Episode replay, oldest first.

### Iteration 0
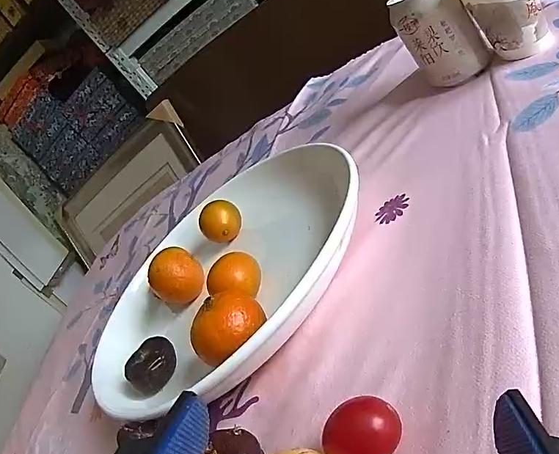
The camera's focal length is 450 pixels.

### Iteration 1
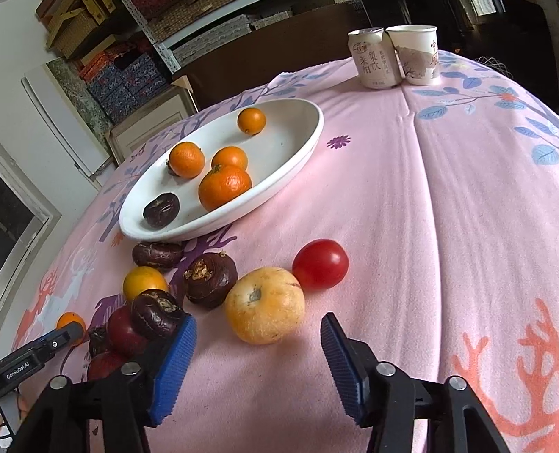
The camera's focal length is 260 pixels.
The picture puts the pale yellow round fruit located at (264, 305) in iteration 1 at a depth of 122 millimetres.
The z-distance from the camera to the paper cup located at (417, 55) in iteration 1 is 251 millimetres.
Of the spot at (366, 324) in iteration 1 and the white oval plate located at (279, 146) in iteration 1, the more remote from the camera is the white oval plate located at (279, 146) in iteration 1.
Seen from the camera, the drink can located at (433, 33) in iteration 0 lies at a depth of 331 millimetres.
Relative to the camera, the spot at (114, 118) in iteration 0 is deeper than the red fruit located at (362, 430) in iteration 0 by 1288 millimetres.
